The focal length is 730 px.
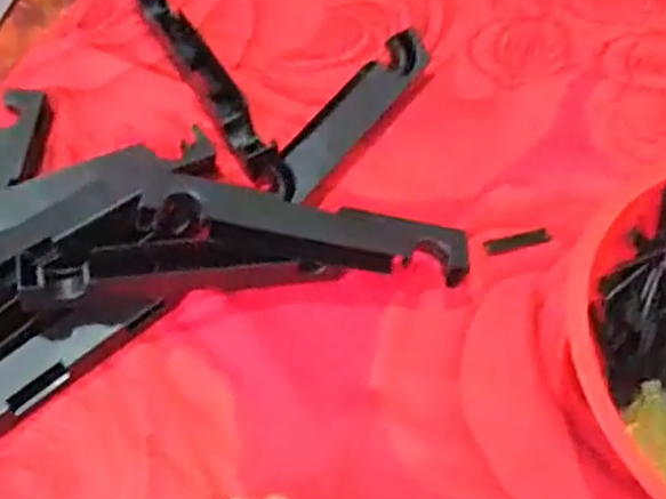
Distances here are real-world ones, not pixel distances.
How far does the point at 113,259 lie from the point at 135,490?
0.13m

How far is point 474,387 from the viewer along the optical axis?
440 mm

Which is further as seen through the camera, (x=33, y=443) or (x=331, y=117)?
(x=331, y=117)

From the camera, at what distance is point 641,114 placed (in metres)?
0.55

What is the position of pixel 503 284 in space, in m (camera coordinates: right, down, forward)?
(0.107, 0.022, 0.475)

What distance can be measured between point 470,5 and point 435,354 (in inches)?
12.32

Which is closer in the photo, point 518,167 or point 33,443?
point 33,443

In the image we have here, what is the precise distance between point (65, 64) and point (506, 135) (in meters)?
0.34

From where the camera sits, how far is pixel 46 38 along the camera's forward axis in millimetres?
573

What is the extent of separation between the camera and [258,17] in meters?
0.59

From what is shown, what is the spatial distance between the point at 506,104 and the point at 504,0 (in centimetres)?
11.3

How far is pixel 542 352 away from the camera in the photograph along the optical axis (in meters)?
0.46

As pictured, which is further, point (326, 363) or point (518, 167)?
point (518, 167)

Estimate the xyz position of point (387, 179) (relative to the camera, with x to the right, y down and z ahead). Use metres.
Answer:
(0.037, -0.048, 0.515)

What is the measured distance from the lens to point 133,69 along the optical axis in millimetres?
559

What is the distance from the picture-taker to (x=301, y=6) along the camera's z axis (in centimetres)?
60.7

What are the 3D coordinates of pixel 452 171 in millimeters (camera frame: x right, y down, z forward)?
(83, -54, 525)

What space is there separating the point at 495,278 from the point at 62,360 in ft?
0.90

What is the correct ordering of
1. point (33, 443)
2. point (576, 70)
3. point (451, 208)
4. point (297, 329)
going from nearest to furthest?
point (33, 443), point (297, 329), point (451, 208), point (576, 70)

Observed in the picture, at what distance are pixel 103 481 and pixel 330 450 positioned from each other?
0.13 metres

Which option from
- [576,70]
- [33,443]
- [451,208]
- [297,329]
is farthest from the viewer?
[576,70]

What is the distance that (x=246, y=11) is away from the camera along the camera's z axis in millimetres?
598

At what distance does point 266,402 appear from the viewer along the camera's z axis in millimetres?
424
